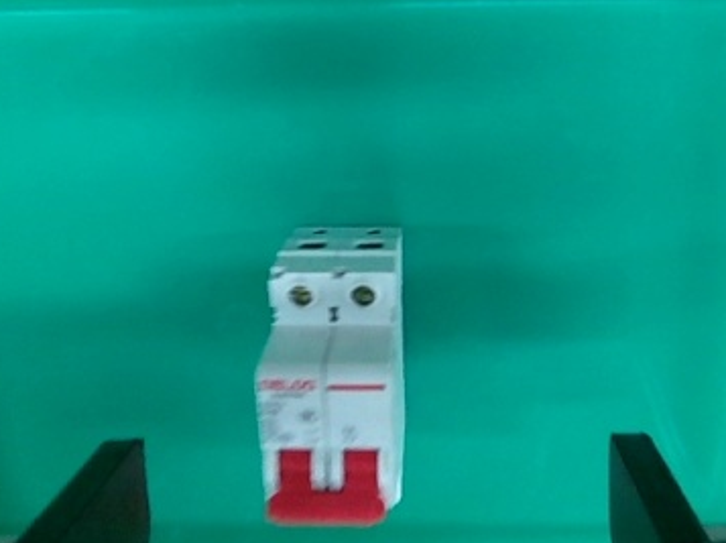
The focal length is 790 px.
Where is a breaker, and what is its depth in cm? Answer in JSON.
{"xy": [334, 375], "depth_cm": 20.6}
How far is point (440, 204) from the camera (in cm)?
25.8
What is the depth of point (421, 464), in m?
0.286
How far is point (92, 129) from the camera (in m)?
0.253
